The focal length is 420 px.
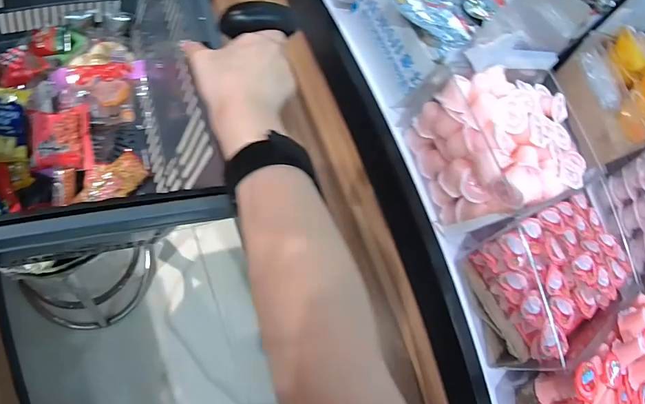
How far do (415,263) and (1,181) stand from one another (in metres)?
0.545

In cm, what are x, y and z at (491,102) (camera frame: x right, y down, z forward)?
(21.9, -12.3, 50.1)

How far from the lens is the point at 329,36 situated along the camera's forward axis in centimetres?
63.5

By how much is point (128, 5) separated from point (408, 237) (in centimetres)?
53.8

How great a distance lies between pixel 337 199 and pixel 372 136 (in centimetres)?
17.8

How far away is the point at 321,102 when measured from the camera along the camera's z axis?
69.6 cm

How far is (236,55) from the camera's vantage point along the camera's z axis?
0.318 meters

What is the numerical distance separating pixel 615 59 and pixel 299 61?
61.3cm

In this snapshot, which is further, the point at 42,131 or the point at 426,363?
the point at 426,363

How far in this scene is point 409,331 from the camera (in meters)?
0.620

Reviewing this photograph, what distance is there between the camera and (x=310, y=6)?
651 mm

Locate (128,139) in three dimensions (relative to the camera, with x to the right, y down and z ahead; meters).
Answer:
(-0.267, -0.087, 0.537)

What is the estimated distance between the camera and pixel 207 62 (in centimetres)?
32.1

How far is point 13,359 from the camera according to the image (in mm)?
801

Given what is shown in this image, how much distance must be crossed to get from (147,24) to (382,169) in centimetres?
40.4

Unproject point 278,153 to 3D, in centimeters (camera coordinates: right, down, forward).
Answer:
(-2.7, -3.0, 26.2)

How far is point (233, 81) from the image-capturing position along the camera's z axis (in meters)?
0.305

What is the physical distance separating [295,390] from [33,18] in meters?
0.638

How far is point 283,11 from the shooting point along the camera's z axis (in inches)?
15.26
